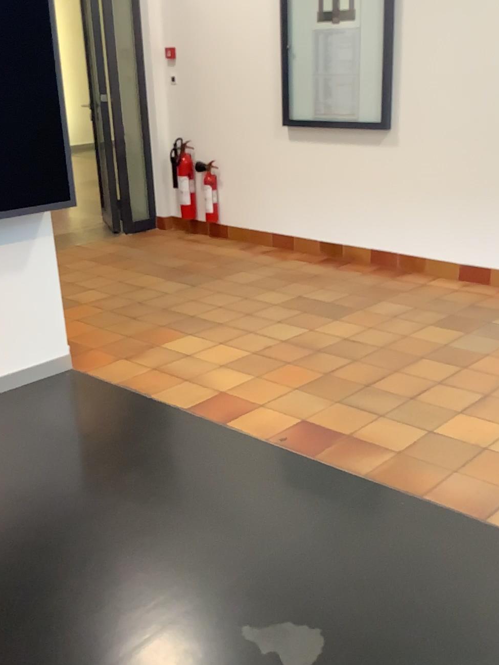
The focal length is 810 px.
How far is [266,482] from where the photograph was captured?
302cm

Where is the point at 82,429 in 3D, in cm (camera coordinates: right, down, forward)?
(-72, 42, 350)

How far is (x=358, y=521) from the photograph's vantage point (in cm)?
275

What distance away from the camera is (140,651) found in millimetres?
2172

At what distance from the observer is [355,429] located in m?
3.43

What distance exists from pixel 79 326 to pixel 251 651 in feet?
9.56

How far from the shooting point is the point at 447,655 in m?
2.11

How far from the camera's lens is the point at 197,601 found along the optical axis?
237 centimetres

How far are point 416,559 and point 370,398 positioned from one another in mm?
1271

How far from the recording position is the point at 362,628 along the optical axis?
222cm

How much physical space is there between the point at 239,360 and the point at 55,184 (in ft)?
4.16

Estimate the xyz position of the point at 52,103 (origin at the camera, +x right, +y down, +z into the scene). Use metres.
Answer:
(-0.87, -1.01, 3.64)

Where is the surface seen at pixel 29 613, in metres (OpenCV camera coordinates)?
(-0.64, 0.81, 2.34)

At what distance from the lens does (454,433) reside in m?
3.36

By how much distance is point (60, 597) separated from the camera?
2.40 meters

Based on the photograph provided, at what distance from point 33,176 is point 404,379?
6.46 ft
